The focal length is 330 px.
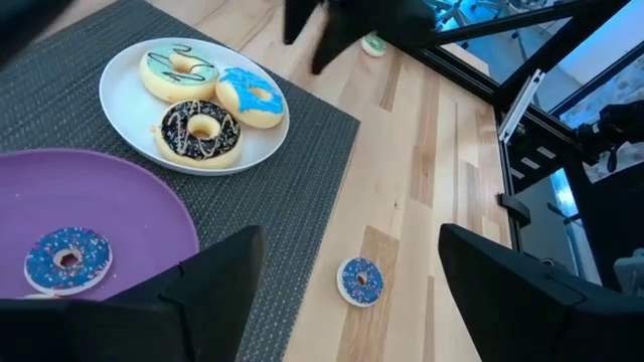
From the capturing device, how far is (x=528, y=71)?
654 millimetres

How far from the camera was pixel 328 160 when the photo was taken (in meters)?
0.42

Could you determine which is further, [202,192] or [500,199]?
[500,199]

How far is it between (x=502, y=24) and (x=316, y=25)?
1.140 ft

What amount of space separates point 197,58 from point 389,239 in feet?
1.01

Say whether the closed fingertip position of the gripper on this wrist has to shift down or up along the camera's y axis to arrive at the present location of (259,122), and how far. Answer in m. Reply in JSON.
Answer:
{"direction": "up", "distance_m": 0.087}

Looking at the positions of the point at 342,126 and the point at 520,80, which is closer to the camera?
the point at 342,126

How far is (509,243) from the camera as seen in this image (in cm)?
48.2

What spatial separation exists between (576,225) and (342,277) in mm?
2662

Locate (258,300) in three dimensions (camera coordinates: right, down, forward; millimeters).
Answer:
(-59, 103, 289)

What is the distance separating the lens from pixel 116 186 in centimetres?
27.7

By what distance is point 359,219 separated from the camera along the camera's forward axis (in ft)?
1.27

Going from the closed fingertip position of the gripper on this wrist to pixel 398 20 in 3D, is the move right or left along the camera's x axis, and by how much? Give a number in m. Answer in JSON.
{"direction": "right", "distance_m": 0.041}

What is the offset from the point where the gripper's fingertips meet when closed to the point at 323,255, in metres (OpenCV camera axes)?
(-0.011, 0.056, 0.231)

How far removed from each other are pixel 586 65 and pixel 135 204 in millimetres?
4118

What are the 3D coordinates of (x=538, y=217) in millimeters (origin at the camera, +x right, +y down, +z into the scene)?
(1517, 237, 2282)

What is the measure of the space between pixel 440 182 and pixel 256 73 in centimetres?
30.7

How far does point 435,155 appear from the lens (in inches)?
20.70

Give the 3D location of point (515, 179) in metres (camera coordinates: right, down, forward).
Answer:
(0.486, -0.012, 0.821)

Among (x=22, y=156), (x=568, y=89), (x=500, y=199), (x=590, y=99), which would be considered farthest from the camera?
(x=568, y=89)

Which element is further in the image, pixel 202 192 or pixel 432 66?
pixel 432 66

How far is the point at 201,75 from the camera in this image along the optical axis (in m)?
0.36

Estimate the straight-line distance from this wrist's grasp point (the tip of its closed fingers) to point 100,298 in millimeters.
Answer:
224

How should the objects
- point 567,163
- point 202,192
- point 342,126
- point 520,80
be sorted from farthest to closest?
point 567,163
point 520,80
point 342,126
point 202,192

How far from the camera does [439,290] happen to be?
14.97 inches

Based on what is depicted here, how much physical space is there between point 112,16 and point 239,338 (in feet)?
1.52

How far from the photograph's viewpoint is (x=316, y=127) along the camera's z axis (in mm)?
443
